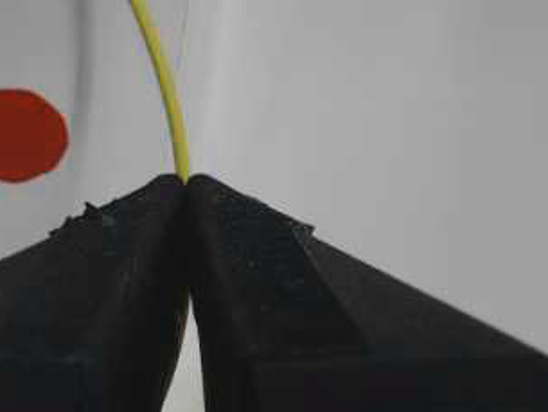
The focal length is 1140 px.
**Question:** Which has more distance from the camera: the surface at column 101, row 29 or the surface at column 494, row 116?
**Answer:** surface at column 494, row 116

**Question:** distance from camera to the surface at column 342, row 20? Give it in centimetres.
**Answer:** 21.5

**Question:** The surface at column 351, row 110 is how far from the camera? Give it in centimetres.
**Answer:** 22.0

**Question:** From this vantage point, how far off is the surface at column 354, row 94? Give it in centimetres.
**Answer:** 21.9

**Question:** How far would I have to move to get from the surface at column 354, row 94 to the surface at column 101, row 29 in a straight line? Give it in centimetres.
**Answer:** 5.5

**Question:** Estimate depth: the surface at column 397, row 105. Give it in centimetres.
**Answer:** 22.1

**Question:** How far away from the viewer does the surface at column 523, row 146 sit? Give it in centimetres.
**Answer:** 22.5

